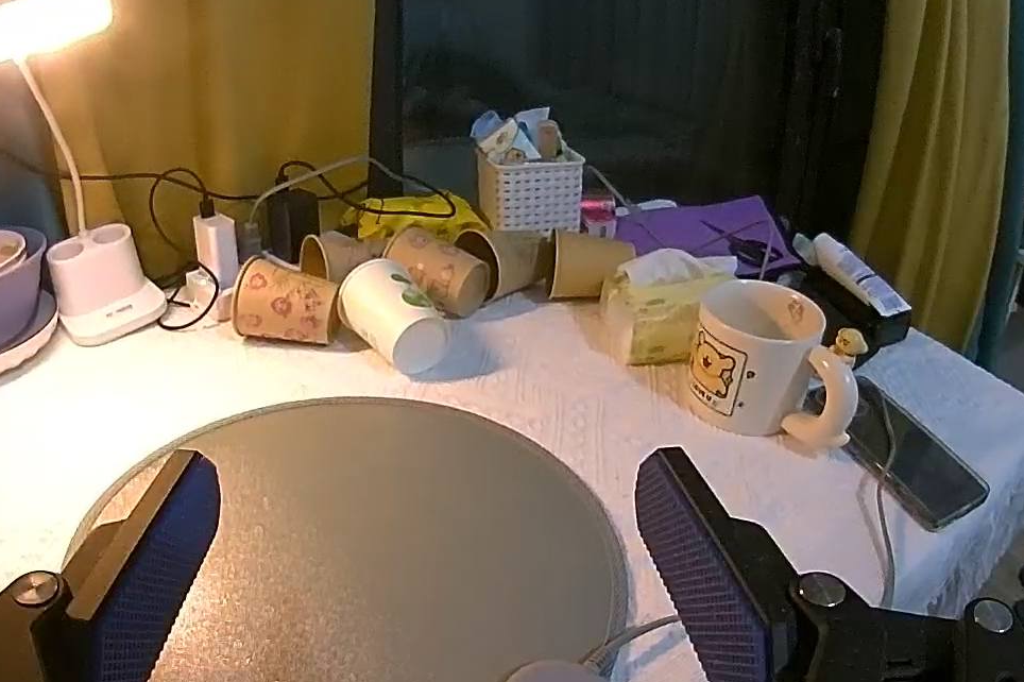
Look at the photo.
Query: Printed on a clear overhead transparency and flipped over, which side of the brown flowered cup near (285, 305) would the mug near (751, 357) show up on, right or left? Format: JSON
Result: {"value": "left"}
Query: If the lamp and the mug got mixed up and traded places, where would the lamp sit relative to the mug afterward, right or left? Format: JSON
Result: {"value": "right"}
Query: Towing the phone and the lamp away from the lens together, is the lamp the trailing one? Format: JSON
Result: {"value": "no"}
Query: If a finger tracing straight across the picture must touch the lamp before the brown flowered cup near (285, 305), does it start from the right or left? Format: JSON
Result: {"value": "left"}
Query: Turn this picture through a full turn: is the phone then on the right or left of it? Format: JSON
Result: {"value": "right"}
